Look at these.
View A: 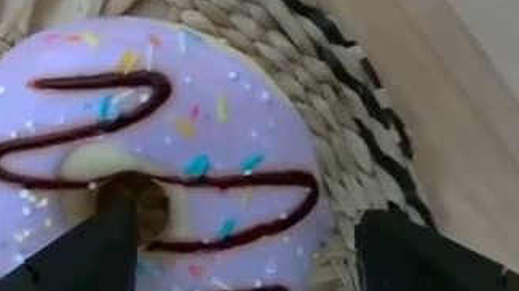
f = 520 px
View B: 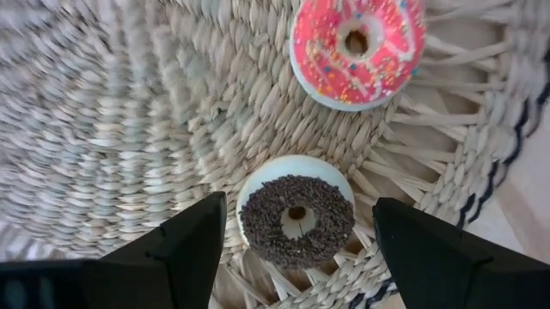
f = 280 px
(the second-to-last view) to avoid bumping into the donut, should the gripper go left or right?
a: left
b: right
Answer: b
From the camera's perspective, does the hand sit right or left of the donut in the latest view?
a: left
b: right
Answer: a
